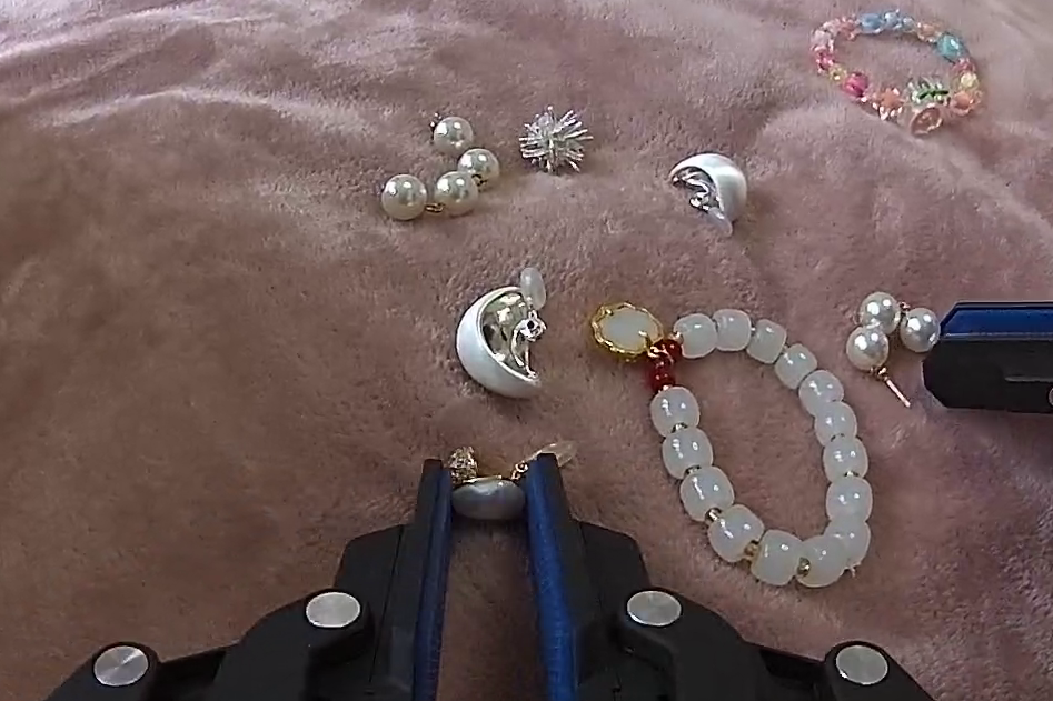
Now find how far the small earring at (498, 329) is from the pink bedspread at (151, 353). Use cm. 7.6 centimetres
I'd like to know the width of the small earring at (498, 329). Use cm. 1.9 centimetres
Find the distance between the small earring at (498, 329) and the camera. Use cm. 14.7 centimetres
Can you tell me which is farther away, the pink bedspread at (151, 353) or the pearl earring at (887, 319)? the pearl earring
